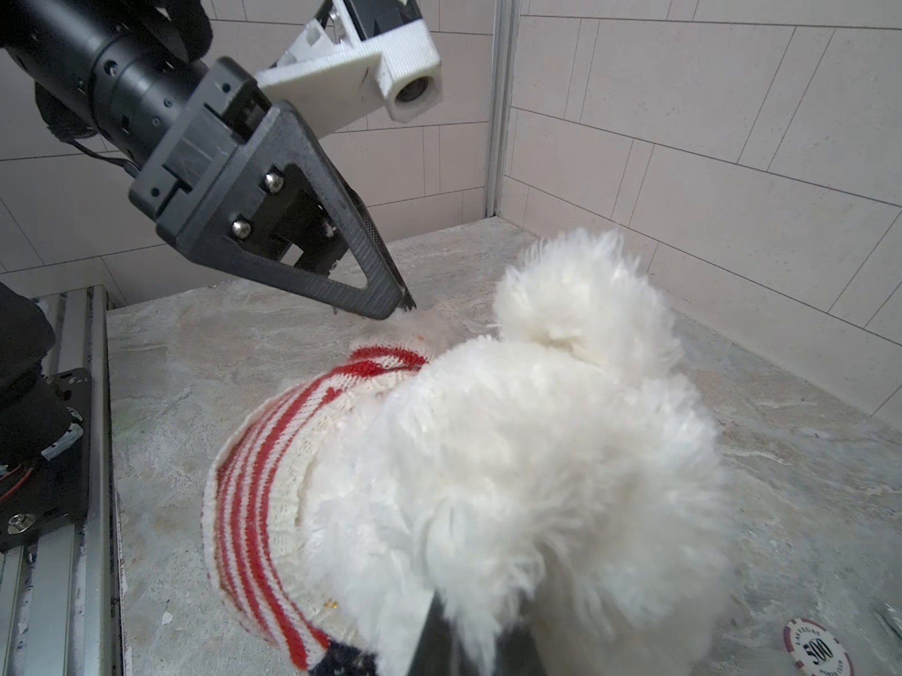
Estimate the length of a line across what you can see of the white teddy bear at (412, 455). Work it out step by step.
Physical size ≈ 15.7 cm
Edge pixels: (217, 457), (716, 452)
Size in pixels = √((716 - 217)² + (457 - 452)²) = 499 px
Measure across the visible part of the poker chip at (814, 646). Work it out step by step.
Physical size ≈ 4.3 cm
Edge pixels: (785, 646), (843, 646)
Size in pixels = 843 - 785 = 58 px
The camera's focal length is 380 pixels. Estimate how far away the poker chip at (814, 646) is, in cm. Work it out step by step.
Depth = focal length × physical size / size in pixels = 380 × 4.3 / 58 = 28.2 cm
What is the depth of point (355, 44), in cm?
17.3
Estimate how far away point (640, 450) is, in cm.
8.5
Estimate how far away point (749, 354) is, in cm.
52.3
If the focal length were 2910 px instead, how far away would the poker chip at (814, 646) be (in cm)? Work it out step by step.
Depth = focal length × physical size / size in pixels = 2910 × 4.3 / 58 = 215.7 cm
